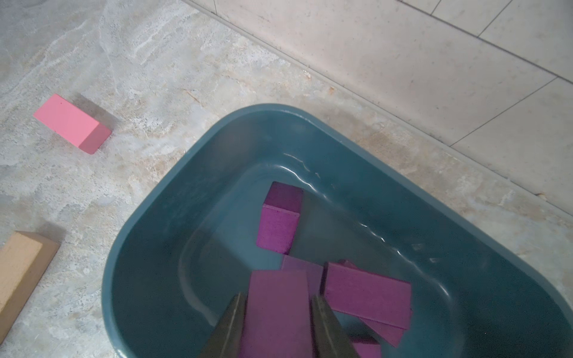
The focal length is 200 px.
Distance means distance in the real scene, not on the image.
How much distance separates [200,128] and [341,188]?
152 millimetres

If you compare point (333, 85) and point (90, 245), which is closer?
point (90, 245)

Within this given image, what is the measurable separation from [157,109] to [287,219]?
18.0 cm

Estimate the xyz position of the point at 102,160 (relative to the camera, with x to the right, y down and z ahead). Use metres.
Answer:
(-0.176, -0.023, 0.199)

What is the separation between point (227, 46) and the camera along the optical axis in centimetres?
23.9

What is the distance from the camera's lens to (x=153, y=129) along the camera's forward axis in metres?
0.208

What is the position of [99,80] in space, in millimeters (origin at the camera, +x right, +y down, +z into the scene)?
(-203, -108, 224)

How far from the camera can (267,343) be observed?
6.8cm

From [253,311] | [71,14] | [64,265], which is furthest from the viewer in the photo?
[71,14]

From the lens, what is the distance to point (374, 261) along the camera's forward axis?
174mm

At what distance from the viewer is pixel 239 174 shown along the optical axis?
18.5cm

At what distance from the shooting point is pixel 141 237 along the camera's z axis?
0.407 ft

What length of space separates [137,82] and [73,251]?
0.170 m

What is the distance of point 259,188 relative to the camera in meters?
0.190

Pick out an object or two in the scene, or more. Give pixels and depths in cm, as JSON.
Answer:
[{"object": "purple brick", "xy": [277, 322], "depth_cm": 7.1}, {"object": "storage bin", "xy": [173, 201], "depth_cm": 13.4}]

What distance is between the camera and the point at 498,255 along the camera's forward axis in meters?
0.115

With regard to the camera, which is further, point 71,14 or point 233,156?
point 71,14

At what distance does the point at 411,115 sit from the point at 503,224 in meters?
0.124
